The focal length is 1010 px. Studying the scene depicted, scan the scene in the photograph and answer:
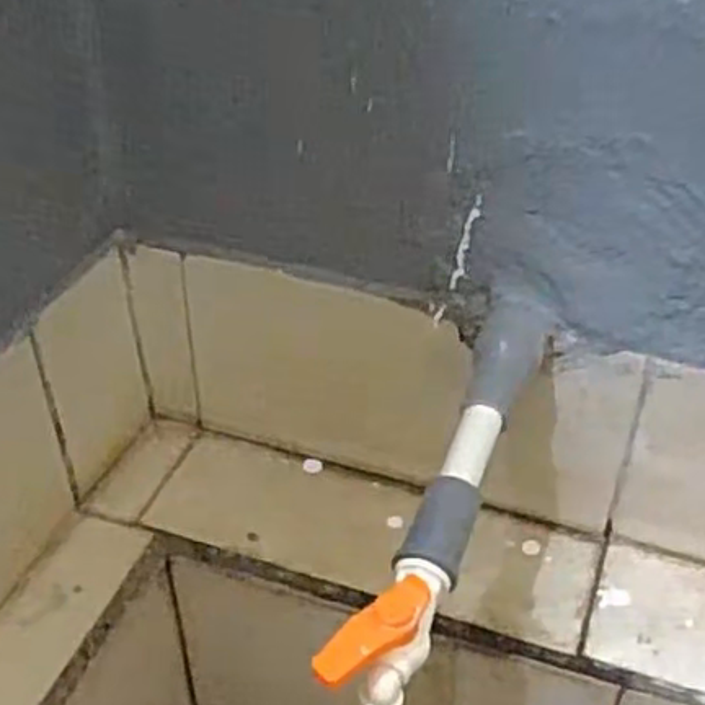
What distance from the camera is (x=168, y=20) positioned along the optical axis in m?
0.583

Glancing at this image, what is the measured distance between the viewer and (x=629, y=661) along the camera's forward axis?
0.598 meters

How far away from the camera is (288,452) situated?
0.738m

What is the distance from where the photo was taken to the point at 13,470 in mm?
609

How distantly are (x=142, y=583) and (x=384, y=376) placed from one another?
210mm

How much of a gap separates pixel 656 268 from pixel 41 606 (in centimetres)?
42.4

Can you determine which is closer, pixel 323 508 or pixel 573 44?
pixel 573 44

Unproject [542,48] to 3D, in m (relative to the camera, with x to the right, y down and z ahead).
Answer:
(0.095, -0.151, 0.517)

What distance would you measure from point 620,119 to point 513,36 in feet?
0.225

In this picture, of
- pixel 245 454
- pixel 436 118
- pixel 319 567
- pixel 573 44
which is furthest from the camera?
pixel 245 454

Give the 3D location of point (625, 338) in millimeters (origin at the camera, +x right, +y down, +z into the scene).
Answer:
(159, -8, 586)

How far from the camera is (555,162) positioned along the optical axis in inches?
21.49

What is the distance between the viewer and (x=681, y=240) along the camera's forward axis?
0.545m

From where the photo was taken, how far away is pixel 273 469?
2.374 ft

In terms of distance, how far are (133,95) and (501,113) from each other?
0.727 ft

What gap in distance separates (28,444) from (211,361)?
0.490ft

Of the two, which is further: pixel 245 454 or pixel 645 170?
pixel 245 454

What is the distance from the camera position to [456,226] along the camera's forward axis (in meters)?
0.591

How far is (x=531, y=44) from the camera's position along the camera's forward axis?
51.9 centimetres

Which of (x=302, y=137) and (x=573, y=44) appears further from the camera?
(x=302, y=137)

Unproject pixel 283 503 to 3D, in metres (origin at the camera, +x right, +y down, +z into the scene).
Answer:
(-0.048, 0.105, 0.695)

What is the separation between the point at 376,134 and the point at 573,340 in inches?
6.50

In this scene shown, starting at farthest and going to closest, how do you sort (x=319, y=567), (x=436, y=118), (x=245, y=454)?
(x=245, y=454)
(x=319, y=567)
(x=436, y=118)
